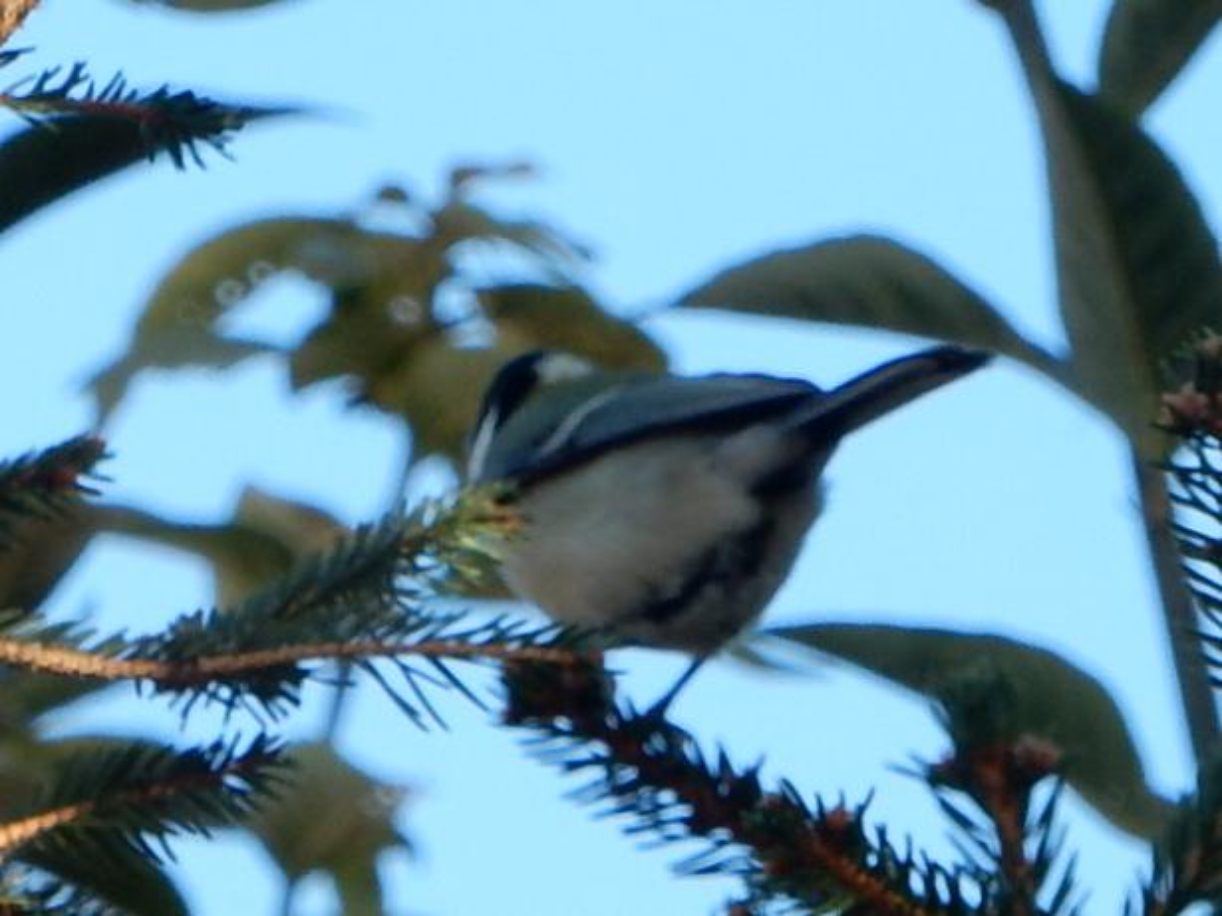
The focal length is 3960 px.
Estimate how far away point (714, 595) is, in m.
0.758
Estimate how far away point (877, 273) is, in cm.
55.7
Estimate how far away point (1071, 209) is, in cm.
54.2
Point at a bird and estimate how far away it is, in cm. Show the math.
Location: (668, 487)
Opposite edges: (505, 547), (986, 360)
Apparent size = √((986 - 505)² + (547 - 360)²) = 516 px
True size ≈ 10.0 cm
Depth = focal length · true size / apparent size = 3960 · 10.0 / 516 = 76.7 cm
